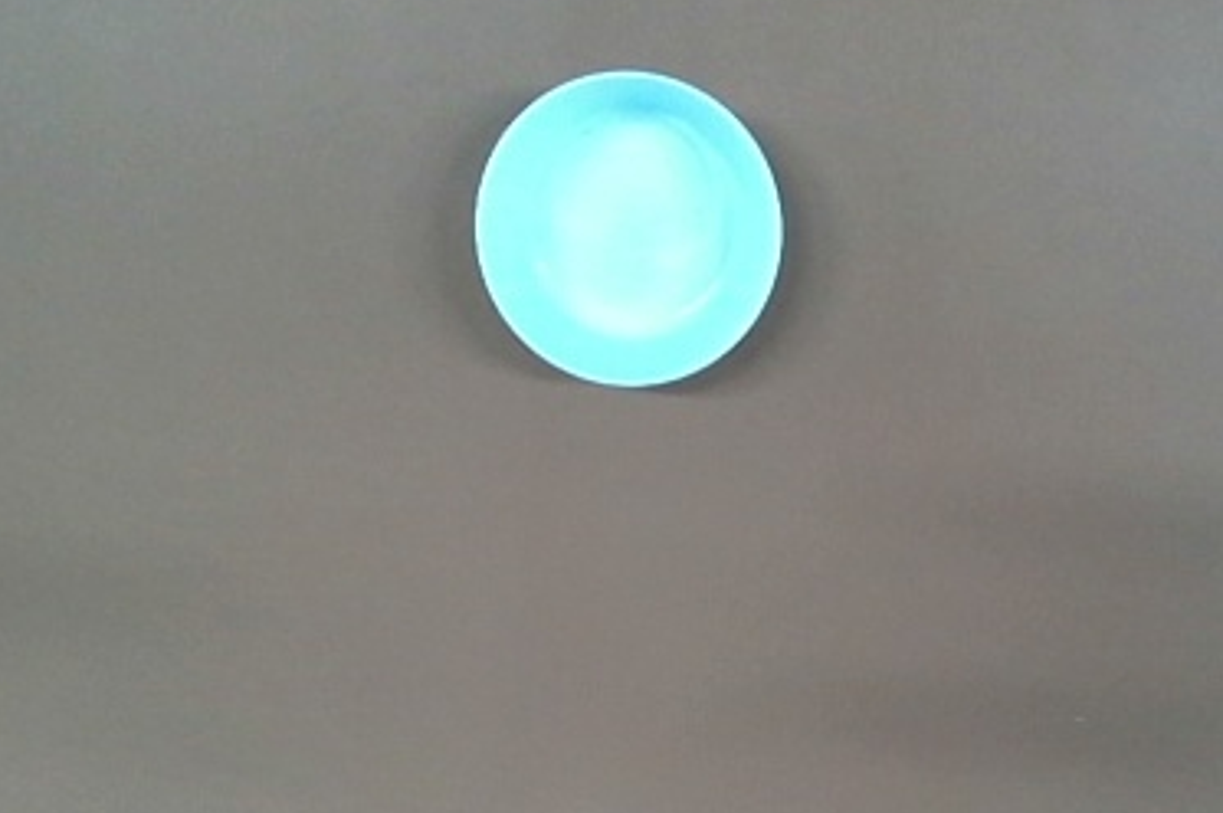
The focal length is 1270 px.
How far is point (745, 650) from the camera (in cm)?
60.0
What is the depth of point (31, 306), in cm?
54.4
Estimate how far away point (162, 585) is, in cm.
58.6
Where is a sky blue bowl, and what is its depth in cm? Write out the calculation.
Position in the image: (624, 201)
Edges: (629, 73), (629, 385)
Apparent span = 385 - 73 = 312 px
True span ≈ 12.4 cm
Depth = focal length · true span / apparent span = 1270 · 12.4 / 312 = 50.5 cm
